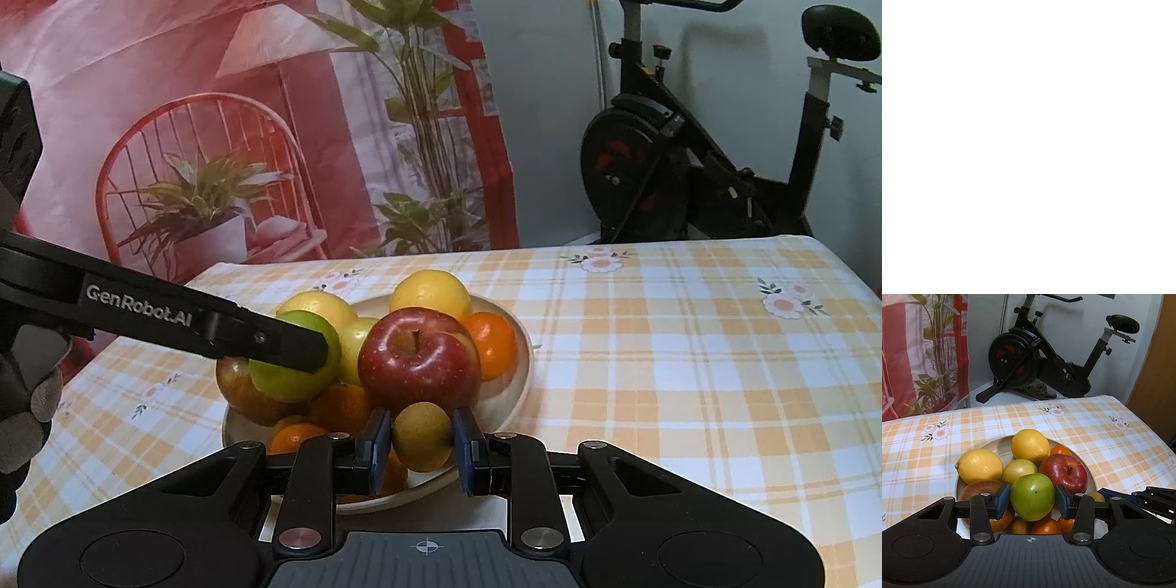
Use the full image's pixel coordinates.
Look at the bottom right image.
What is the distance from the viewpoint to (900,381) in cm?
47.5

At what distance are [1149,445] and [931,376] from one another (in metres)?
0.845

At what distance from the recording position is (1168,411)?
0.579 m

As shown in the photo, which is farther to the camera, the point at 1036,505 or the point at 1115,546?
the point at 1036,505

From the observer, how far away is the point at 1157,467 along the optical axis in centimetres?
29.5

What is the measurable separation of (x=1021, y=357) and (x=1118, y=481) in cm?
110.3

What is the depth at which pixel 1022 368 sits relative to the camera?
1183mm

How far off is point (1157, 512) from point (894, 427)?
50.9 cm

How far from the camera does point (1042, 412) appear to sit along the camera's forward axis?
0.392 meters

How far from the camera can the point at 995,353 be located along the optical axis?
1.209 metres

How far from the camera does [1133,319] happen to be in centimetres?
59.0

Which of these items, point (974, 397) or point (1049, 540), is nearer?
point (1049, 540)

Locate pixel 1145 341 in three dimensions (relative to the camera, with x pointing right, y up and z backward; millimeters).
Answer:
(828, 722, -839)

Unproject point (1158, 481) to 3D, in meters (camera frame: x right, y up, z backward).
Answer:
(0.269, -0.081, -0.267)

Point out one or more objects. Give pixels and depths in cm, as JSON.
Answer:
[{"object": "green apple", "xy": [1032, 497], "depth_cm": 13.8}]

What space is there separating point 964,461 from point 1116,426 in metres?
0.358

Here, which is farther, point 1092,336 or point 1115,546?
point 1092,336

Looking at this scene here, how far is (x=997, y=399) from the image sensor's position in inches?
52.10
